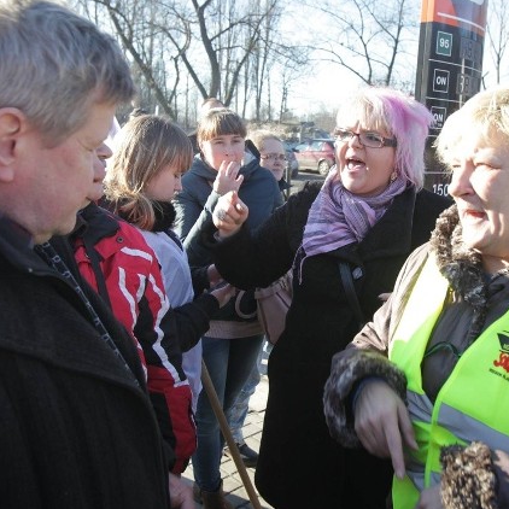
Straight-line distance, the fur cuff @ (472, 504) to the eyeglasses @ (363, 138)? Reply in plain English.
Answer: It comes to 87.0 cm.
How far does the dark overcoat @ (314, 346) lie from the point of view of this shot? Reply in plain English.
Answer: It's about 154.6 cm away.
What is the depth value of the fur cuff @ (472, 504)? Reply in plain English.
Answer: 95.0 cm from the camera.
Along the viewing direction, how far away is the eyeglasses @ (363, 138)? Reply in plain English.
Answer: The depth is 160.0 cm.
